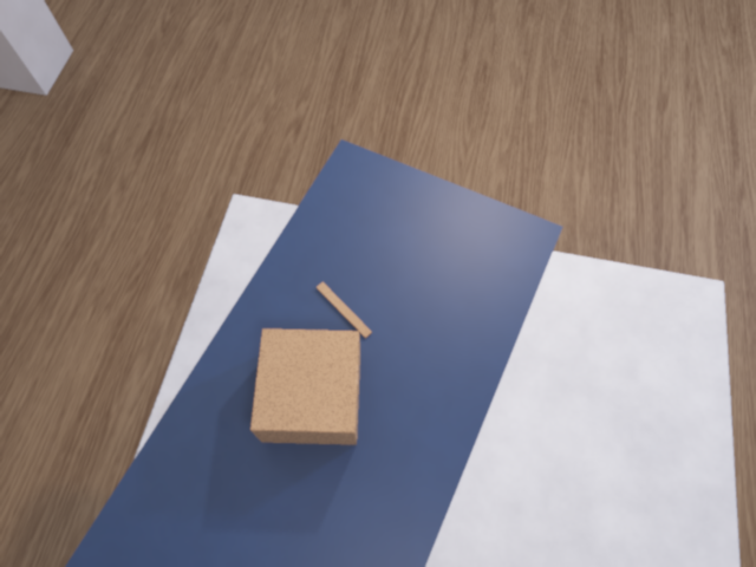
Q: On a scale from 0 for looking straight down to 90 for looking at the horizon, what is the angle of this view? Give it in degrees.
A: 26 degrees
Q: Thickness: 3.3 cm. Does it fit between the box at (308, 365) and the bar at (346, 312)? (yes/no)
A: no
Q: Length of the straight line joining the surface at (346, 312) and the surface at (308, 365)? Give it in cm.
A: 11.5 cm
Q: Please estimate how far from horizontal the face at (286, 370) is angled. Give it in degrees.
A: 0 degrees
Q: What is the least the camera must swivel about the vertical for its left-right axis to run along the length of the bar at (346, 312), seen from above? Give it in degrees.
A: 47 degrees
